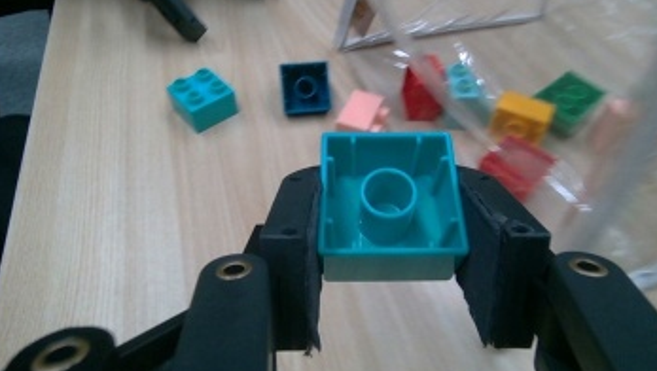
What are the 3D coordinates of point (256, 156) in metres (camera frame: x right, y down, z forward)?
(-0.044, -0.018, 0.256)

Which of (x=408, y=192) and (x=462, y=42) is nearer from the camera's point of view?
(x=408, y=192)

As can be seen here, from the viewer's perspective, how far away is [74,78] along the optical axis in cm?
29.9

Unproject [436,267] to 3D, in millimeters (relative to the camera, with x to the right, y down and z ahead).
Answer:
(24, 18, 91)

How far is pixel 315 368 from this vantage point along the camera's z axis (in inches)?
7.12

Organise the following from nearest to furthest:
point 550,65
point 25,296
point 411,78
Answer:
point 25,296 < point 411,78 < point 550,65

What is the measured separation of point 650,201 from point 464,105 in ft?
0.411

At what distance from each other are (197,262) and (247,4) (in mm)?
256

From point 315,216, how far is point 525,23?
0.363m

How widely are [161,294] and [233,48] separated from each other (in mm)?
204

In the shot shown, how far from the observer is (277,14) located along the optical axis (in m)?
0.360

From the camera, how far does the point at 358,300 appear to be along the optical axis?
20.0cm

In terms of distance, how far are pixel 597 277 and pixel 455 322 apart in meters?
0.140

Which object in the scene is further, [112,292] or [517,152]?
[517,152]

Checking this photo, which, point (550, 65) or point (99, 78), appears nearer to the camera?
point (99, 78)

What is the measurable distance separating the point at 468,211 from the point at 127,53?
314 millimetres

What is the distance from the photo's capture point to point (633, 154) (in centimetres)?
10.1

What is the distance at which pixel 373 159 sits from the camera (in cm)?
11.0

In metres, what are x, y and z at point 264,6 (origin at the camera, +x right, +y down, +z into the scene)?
(-0.058, -0.162, 0.369)

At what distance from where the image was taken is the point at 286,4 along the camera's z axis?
372 mm

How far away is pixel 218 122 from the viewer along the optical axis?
27.2 centimetres

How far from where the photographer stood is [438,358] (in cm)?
18.3

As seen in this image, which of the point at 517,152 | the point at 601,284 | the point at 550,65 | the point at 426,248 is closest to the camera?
the point at 601,284
